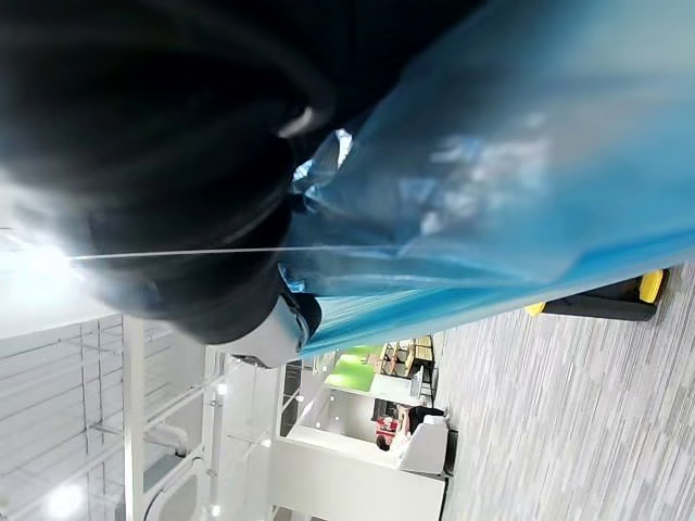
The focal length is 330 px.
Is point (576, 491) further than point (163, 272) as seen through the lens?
Yes

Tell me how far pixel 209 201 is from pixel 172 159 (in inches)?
1.00

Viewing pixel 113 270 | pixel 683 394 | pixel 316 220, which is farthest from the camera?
pixel 683 394

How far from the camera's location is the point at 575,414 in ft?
4.91

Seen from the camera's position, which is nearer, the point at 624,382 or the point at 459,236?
the point at 459,236

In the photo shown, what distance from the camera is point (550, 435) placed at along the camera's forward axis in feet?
5.54

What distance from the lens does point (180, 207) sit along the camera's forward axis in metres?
0.09

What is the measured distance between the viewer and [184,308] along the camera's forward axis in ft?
0.50

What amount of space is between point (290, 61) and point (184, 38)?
0.04 m

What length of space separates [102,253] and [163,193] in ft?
0.12

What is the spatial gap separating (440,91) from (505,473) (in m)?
2.68

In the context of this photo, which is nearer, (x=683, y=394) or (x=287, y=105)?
(x=287, y=105)

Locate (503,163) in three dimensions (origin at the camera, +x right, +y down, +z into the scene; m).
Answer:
(0.092, -0.063, 0.183)

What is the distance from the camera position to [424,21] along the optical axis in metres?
0.15

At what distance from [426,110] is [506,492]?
2.62 m

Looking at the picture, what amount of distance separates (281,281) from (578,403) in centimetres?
181.2

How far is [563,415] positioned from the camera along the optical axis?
5.265ft

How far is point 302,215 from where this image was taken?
0.20m

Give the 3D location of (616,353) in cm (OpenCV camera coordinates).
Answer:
(110.6, 31.1, 129.6)

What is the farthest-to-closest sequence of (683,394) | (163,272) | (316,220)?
(683,394) → (316,220) → (163,272)

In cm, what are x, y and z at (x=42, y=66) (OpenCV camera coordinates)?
(-12.9, -9.1, 13.9)

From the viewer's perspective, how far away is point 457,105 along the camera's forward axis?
17.0 centimetres

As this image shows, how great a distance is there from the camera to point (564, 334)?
1.75m
